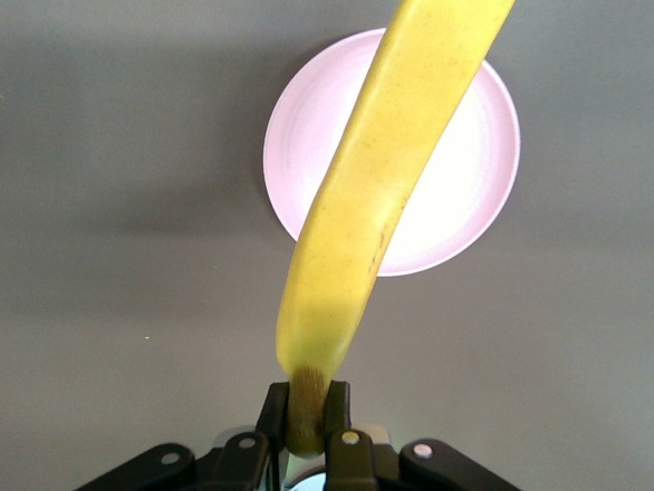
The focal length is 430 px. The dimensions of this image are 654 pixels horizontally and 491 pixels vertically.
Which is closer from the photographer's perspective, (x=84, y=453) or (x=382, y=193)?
(x=382, y=193)

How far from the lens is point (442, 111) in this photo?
0.129m

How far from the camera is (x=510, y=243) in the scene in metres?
0.388

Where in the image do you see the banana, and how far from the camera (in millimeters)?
[392,181], 134 millimeters

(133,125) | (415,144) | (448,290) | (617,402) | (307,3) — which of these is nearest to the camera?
(415,144)

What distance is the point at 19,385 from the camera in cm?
47.9

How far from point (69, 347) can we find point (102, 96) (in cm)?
27.0

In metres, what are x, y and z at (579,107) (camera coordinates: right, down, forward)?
(0.197, -0.107, 0.330)

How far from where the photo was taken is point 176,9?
0.303 metres

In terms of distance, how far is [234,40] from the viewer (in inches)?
12.27

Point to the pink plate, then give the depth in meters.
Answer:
(470, 193), 0.354 meters

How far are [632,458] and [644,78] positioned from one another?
478 mm

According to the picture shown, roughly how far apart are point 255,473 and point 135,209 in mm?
323

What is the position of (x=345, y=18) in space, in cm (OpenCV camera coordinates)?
(1.3, -16.0, 30.4)

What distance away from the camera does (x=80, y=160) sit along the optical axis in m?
0.356

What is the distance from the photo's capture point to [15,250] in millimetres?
397

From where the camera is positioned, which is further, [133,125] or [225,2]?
[133,125]

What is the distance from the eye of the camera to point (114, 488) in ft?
0.323

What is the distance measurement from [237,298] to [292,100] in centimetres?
19.9
